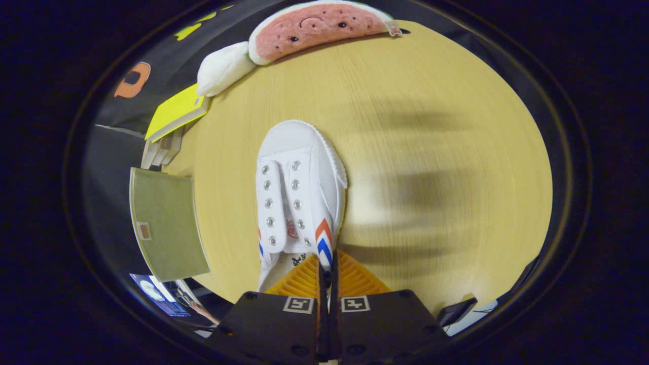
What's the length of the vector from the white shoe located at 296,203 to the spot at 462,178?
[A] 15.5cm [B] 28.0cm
A
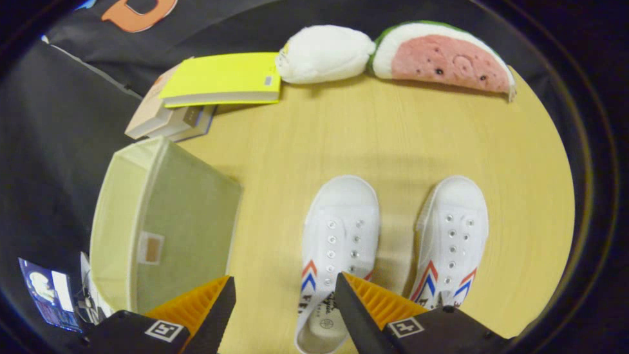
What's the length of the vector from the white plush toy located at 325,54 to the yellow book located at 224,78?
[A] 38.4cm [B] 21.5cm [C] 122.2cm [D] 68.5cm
B
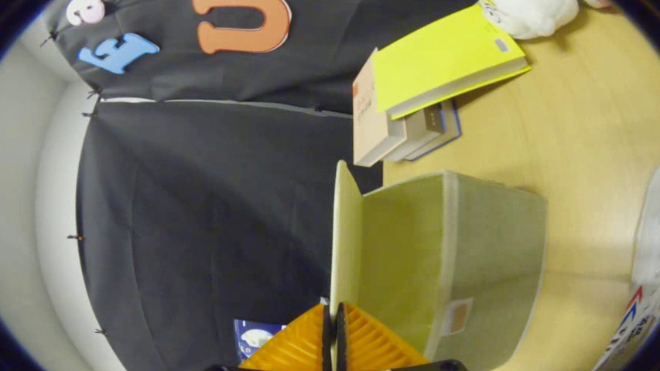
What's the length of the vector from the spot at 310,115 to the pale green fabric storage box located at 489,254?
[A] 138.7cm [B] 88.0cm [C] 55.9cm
B
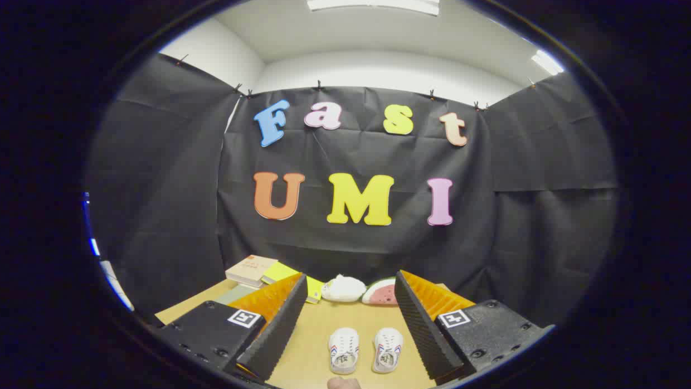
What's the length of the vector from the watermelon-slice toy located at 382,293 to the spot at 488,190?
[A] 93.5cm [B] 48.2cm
A
